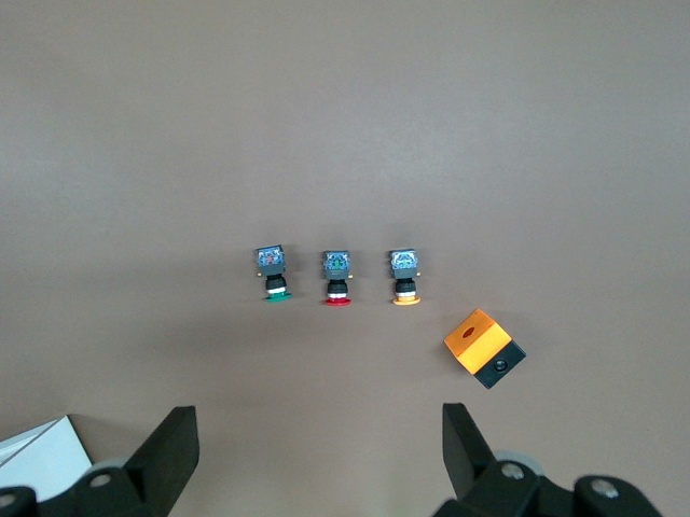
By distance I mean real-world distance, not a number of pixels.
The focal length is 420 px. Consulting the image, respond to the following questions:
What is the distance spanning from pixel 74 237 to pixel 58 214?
3.8cm

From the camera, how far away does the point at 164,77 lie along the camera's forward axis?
0.567 metres

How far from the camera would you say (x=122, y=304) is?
616mm

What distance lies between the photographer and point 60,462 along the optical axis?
59.3cm

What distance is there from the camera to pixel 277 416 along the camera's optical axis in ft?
2.124

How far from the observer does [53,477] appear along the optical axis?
57.5 cm

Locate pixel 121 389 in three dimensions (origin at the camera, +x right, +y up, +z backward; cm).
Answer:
(-34.8, -19.9, -63.7)

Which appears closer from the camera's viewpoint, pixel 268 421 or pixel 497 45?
pixel 497 45

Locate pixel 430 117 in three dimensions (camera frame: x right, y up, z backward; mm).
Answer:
(116, 198, -579)

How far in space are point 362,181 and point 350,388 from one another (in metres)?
0.313

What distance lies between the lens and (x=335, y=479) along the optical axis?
0.666 m

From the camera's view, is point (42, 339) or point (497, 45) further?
point (42, 339)

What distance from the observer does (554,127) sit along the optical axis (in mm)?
583

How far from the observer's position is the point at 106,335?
62.3 centimetres

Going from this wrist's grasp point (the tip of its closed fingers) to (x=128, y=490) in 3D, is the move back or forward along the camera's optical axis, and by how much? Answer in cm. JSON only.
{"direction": "back", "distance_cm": 6.2}

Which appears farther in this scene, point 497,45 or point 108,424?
point 108,424

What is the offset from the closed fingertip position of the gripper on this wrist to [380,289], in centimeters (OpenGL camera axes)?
(5.9, 1.7, -45.4)

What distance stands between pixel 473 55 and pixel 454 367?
1.481ft

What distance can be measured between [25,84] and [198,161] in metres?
0.253

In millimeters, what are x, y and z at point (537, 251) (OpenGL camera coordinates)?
(279, 13, -611)

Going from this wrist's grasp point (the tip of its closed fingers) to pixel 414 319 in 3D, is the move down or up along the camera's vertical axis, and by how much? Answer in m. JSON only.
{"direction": "down", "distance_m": 0.029}

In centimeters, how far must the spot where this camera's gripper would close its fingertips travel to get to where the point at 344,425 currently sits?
52.7

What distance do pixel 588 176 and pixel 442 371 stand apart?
356 millimetres

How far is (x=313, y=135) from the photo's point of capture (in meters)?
0.581

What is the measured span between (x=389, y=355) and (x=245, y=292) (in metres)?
0.237
